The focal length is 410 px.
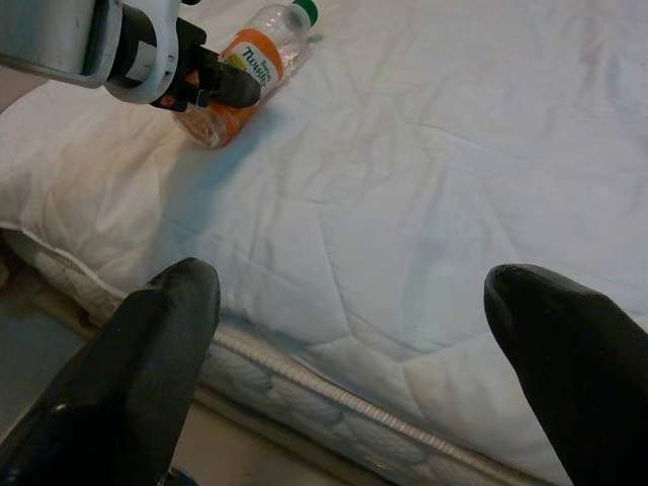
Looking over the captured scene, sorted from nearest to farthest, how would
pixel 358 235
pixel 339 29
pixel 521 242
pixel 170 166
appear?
pixel 521 242 → pixel 358 235 → pixel 170 166 → pixel 339 29

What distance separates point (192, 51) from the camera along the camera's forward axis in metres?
0.275

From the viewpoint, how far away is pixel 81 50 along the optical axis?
21.0 cm

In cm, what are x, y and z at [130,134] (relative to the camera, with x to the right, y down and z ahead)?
(-20.2, -11.3, 42.1)

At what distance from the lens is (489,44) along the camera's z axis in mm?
374

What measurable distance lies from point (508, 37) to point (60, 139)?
1.544 feet

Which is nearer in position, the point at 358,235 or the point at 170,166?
the point at 358,235

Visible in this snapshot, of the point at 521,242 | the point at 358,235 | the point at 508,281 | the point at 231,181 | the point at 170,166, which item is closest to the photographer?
the point at 508,281

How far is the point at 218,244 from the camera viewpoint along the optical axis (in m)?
0.318

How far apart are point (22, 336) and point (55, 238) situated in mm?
578

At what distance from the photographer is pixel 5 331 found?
0.810m

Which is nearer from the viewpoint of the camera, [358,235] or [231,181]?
[358,235]

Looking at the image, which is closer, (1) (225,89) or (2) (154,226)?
(1) (225,89)

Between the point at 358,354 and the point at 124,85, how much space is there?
22.6 cm

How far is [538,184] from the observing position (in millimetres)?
265

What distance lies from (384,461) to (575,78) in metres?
0.341

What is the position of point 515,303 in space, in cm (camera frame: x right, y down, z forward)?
(4.1, 1.3, 8.8)

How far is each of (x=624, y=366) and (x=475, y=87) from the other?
326mm

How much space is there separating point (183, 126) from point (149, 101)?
0.277 ft

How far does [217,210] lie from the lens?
1.089 feet

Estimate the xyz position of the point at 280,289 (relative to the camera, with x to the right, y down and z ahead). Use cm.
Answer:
(-3.1, 3.3, 28.8)

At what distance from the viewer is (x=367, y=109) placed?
13.97 inches

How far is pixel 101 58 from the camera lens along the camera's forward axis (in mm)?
216
